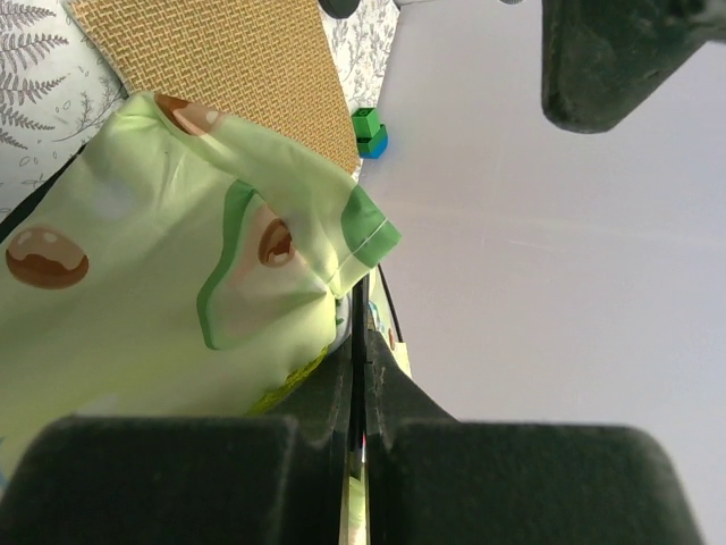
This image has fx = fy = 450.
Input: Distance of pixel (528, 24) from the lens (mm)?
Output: 701 mm
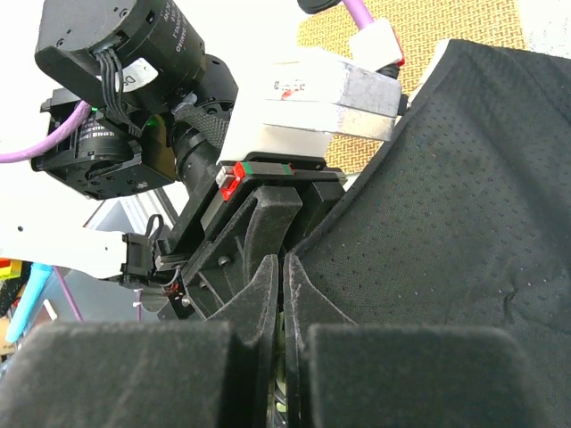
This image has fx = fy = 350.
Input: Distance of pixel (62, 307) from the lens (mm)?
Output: 829 mm
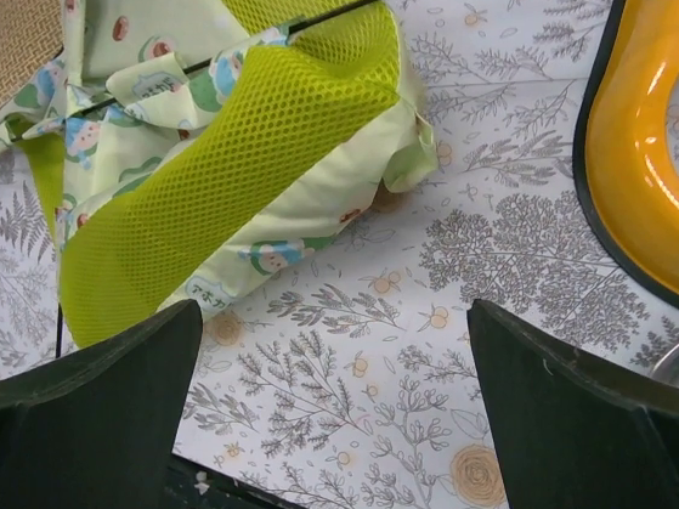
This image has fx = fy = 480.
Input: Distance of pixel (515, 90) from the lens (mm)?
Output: 325 mm
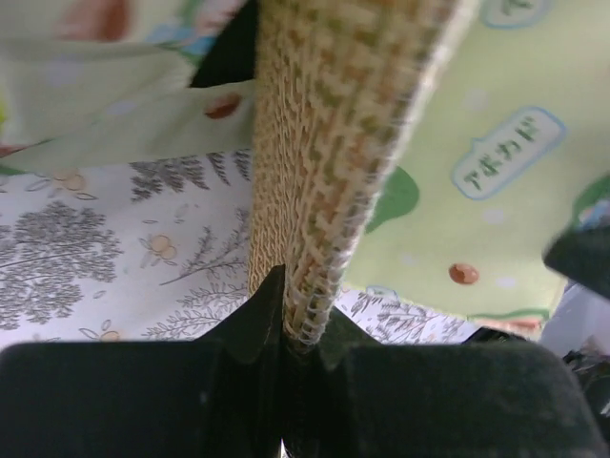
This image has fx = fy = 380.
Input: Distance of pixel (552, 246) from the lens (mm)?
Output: 95 mm
